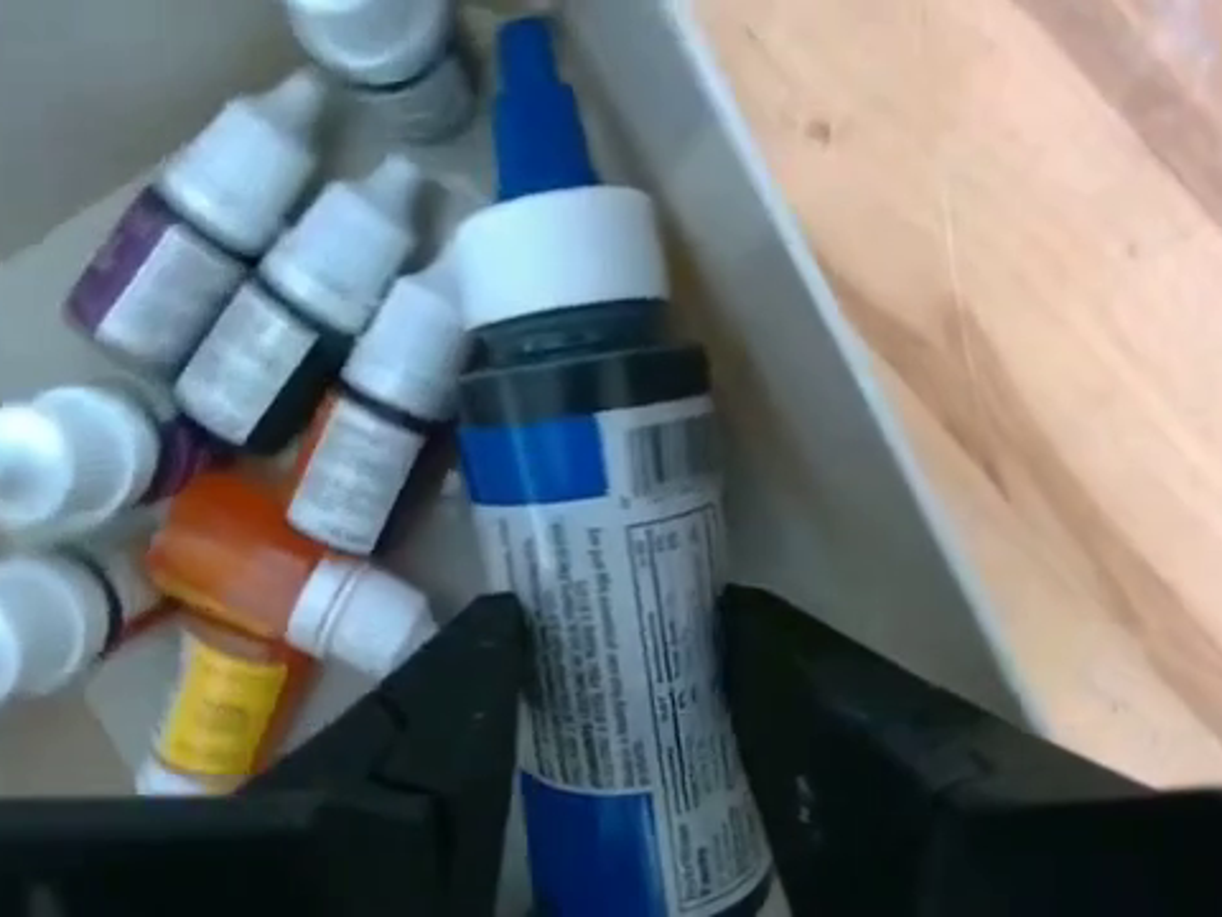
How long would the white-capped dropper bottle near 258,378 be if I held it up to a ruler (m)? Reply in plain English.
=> Approximately 0.049 m.
